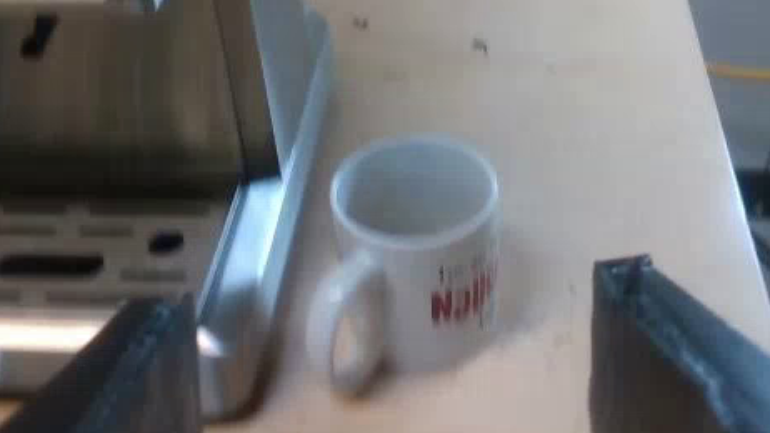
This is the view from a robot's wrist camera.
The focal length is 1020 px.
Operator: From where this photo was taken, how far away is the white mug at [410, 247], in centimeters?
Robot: It's about 46.3 centimeters away.
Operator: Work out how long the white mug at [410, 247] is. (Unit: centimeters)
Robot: I'd put the white mug at [410, 247] at 11.8 centimeters.
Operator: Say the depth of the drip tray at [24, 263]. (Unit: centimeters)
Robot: Maybe 52.5 centimeters.
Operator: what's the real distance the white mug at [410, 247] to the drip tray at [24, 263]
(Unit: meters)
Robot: It's about 0.206 meters.
